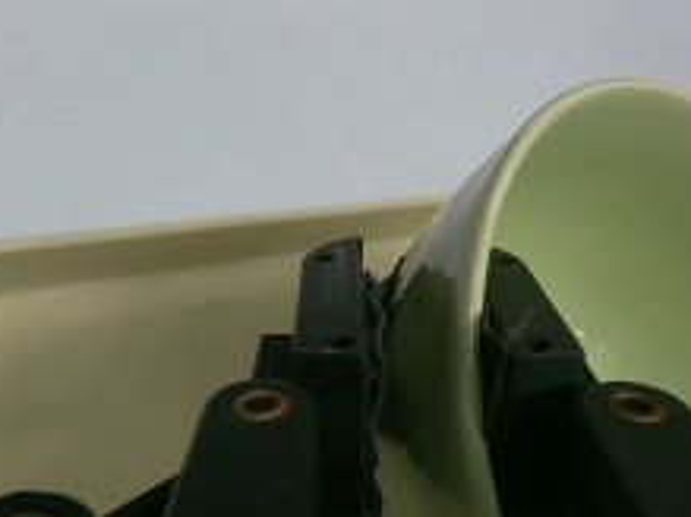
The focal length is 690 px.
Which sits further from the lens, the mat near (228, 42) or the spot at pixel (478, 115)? The spot at pixel (478, 115)
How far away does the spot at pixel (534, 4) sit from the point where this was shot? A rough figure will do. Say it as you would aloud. Thirty-five centimetres
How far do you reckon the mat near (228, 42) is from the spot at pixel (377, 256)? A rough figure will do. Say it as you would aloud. Nine centimetres
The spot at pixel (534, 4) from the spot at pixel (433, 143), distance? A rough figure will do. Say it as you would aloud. Fourteen centimetres
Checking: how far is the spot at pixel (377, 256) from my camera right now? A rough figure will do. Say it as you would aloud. Twenty-one centimetres
